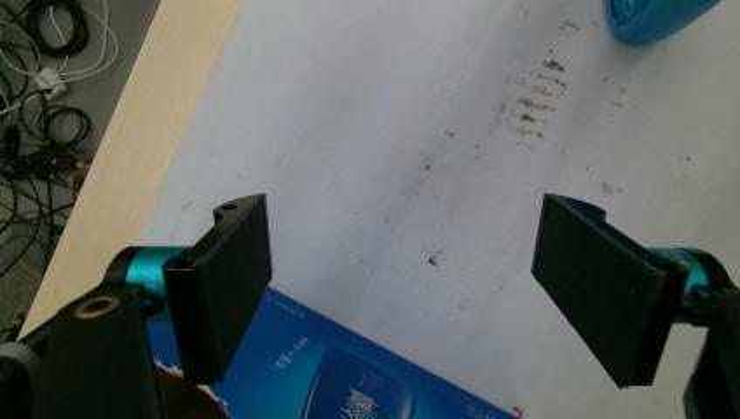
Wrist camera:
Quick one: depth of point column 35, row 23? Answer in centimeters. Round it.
about 111 cm
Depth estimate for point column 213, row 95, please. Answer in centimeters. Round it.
about 33 cm
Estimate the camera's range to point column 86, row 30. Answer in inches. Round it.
about 43 in
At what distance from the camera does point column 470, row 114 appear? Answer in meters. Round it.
about 0.30 m
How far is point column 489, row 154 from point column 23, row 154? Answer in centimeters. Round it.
about 139 cm
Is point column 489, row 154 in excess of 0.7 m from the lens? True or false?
false
